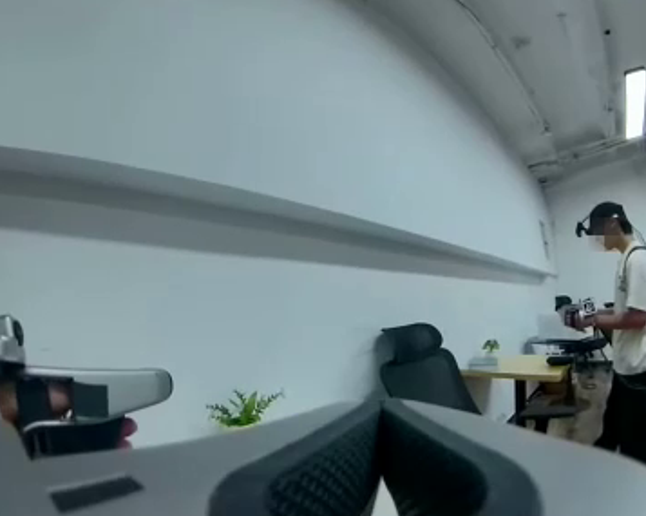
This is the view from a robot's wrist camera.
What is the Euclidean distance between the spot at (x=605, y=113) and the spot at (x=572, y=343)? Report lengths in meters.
2.86 m.

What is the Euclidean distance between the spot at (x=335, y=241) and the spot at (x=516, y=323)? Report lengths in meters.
2.28 m.

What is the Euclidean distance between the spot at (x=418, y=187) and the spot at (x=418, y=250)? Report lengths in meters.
0.37 m.

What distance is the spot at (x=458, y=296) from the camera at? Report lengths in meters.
1.65 m.

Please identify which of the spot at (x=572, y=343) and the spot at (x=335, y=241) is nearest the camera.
The spot at (x=335, y=241).

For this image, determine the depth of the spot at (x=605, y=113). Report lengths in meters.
2.00 m.

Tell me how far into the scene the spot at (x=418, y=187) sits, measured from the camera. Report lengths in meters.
1.30 m.

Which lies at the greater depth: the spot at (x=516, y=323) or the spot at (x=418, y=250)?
The spot at (x=516, y=323).

